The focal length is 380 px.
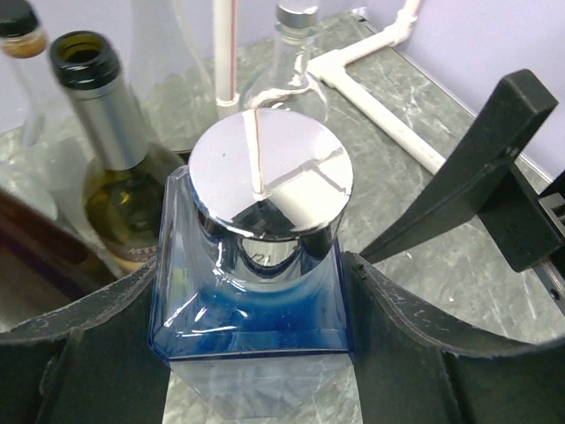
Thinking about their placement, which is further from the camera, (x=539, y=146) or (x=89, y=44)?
(x=539, y=146)

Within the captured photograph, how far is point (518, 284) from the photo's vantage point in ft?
1.483

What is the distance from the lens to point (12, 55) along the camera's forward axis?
0.241 metres

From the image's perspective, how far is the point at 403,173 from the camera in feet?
1.714

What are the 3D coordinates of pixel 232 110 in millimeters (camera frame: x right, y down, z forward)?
(-64, -129, 489)

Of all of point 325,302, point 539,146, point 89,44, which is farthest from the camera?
point 539,146

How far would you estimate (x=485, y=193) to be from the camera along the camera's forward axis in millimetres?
188

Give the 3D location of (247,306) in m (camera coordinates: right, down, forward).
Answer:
(-0.010, 0.027, 0.108)

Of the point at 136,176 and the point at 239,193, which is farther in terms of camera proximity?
the point at 136,176

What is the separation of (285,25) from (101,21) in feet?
1.005

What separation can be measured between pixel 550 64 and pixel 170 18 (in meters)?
0.515

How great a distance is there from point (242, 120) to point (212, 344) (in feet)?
0.203

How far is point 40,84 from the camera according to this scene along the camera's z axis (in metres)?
0.262

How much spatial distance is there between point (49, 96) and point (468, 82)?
0.609 meters

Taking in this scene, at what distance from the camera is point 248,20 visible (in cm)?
60.4

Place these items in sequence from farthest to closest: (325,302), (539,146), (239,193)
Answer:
(539,146) → (325,302) → (239,193)

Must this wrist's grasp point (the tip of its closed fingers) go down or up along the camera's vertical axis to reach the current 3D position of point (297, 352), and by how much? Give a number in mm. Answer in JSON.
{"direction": "down", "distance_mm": 20}

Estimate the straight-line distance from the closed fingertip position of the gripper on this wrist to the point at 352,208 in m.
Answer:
0.349

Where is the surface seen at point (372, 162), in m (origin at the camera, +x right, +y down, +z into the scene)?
(0.124, -0.069, 0.527)

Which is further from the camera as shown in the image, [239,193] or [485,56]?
[485,56]

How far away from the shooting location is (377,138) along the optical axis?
551mm

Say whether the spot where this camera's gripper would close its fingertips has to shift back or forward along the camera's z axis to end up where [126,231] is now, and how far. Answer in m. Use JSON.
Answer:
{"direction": "forward", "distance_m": 0.097}

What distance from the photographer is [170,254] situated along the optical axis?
117 mm

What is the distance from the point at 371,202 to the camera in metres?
0.492

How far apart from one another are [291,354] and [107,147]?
0.506 feet

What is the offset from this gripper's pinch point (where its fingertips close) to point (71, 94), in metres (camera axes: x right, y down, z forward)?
(-0.090, -0.071, 0.021)

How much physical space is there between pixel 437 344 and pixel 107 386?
6.7 cm
